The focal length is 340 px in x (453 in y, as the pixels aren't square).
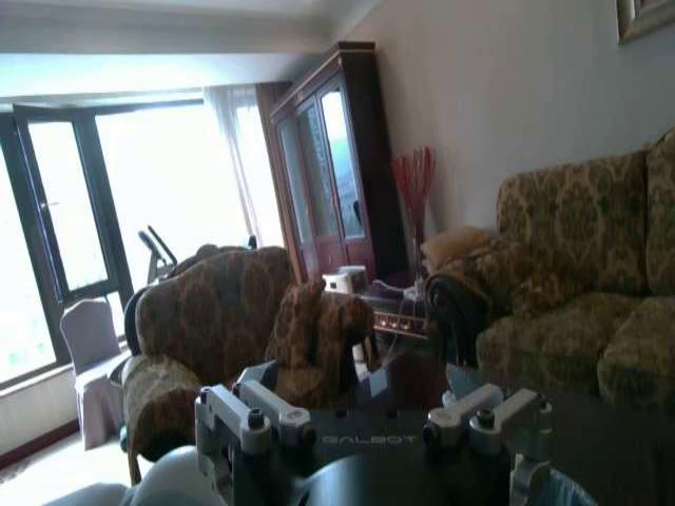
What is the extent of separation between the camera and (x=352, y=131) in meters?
3.064

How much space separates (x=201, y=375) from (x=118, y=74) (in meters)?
2.249

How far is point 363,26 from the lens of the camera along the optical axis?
3.315 meters

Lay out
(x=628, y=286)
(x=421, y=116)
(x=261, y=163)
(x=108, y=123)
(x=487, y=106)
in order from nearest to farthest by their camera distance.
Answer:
(x=628, y=286), (x=487, y=106), (x=421, y=116), (x=108, y=123), (x=261, y=163)

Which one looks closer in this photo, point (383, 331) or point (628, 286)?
point (628, 286)

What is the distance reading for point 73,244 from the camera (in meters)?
3.370

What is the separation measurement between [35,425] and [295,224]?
2937 mm

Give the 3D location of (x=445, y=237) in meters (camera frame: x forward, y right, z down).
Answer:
(2.509, 0.765, -0.112)

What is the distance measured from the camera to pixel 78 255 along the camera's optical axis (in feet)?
11.122

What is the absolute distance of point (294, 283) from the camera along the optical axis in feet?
7.779

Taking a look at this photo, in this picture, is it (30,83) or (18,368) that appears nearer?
(30,83)

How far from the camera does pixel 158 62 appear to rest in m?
2.917

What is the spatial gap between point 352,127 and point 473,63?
1041 millimetres

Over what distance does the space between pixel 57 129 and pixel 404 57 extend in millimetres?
3352

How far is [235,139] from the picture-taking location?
4177 millimetres

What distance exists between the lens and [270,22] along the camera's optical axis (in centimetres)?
332.0

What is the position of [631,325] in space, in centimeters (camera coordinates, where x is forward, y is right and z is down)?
(141.3, 120.4, 21.0)

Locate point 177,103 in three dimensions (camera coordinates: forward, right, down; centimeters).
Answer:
(394.0, -187.9, -133.2)

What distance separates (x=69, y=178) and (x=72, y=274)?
71.2 centimetres

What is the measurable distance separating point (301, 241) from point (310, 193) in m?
0.591

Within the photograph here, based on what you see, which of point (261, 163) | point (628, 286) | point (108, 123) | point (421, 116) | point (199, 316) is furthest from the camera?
point (261, 163)

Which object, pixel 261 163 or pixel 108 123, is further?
pixel 261 163

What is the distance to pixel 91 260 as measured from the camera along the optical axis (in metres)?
3.451
